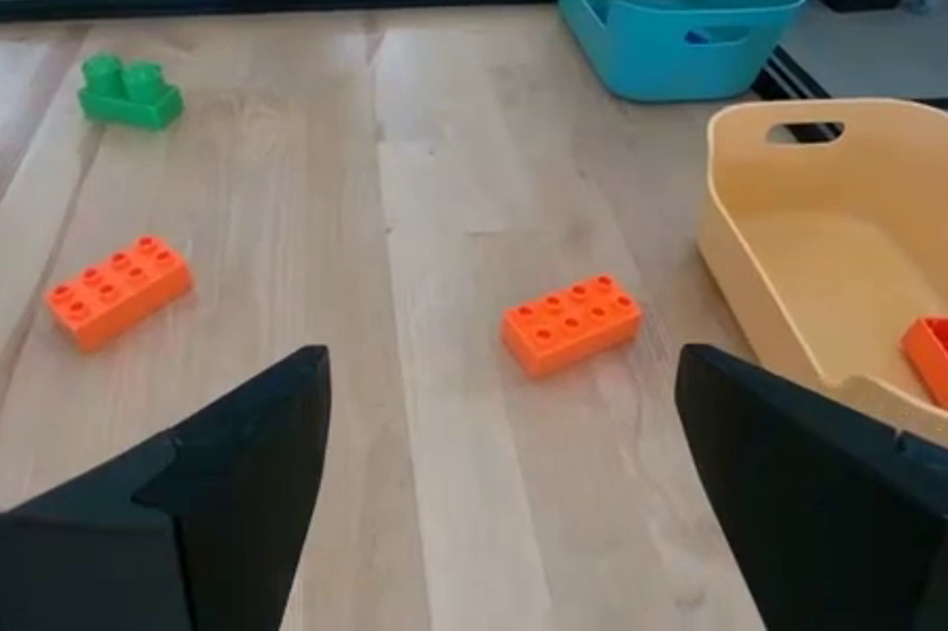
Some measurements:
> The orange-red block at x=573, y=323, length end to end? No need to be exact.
3 inches
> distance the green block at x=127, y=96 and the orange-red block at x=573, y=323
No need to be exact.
13 inches
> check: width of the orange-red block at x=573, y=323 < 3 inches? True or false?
true
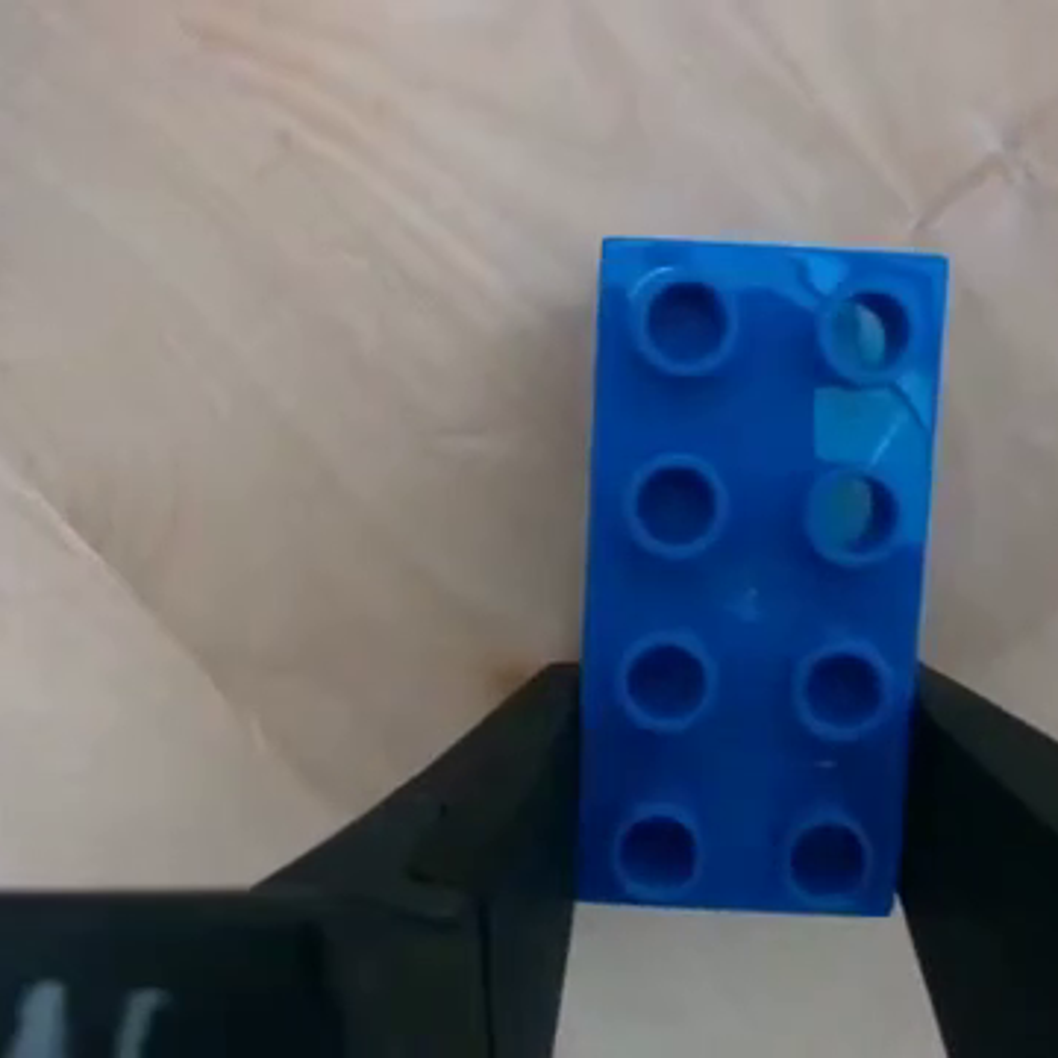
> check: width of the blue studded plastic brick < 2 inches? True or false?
true
